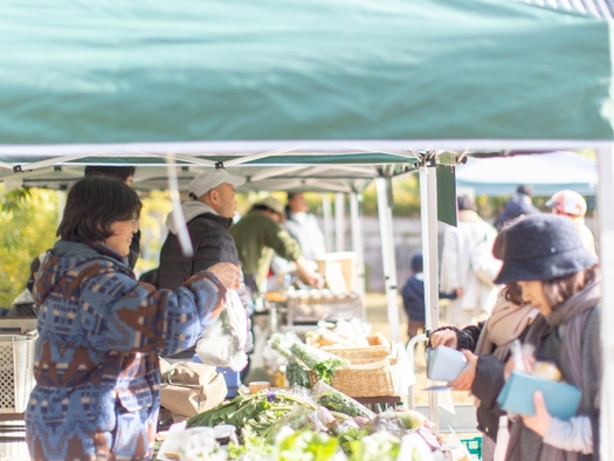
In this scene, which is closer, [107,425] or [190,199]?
[107,425]

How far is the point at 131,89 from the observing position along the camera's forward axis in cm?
187

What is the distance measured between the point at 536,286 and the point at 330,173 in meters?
4.63

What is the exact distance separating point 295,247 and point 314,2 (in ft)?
12.2

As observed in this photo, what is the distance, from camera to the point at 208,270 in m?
2.42

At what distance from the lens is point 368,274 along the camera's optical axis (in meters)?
15.7

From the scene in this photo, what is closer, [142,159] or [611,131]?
[611,131]

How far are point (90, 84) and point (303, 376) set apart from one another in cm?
216

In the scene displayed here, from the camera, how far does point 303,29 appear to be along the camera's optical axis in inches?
81.0

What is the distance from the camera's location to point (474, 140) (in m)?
1.88

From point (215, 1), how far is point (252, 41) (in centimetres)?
34

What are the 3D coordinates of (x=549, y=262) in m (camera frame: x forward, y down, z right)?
(2.01, 0.08, 0.63)

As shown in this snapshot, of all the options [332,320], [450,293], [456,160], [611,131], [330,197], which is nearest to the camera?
[611,131]

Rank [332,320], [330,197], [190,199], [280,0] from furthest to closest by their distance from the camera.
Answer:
[330,197]
[332,320]
[190,199]
[280,0]

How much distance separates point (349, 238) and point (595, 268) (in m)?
15.3

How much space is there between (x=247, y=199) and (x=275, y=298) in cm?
915

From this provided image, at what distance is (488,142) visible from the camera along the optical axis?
1.87 meters

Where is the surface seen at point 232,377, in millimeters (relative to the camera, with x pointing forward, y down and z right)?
(4042, 770, -393)

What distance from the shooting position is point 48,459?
2.26 metres

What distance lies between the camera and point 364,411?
314cm

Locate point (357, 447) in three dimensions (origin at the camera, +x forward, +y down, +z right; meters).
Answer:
(2.12, 0.60, 0.14)

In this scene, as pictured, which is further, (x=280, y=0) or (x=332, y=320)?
(x=332, y=320)

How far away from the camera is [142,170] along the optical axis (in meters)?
6.37
